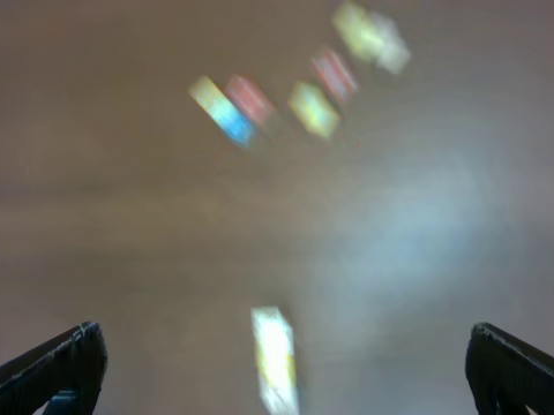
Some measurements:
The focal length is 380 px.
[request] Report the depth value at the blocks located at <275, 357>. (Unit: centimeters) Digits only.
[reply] 38.3
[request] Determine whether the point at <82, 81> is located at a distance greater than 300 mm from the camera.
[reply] yes
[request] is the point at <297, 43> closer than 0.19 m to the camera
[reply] no
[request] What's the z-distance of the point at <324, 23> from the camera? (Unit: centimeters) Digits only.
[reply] 46.5
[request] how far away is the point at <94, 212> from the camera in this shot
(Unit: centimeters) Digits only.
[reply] 53.7
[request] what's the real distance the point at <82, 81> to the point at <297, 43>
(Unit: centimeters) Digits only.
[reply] 35.4
